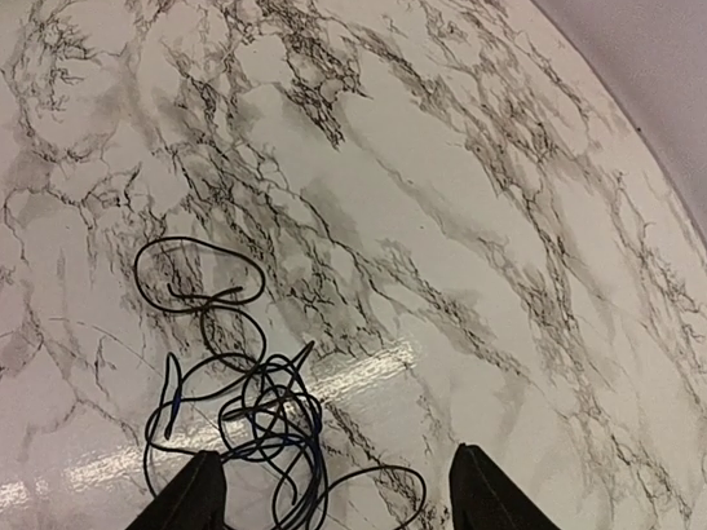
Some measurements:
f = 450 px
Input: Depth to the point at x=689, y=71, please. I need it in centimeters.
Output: approx. 32.4 centimeters
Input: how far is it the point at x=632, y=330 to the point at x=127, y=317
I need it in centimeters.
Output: approx. 34.9 centimeters
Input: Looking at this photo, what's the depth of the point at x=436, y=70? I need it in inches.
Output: approx. 13.7 inches
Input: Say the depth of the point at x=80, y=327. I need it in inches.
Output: approx. 8.6 inches
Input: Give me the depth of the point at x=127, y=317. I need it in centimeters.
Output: approx. 22.8 centimeters
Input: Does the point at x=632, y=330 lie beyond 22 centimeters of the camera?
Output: yep
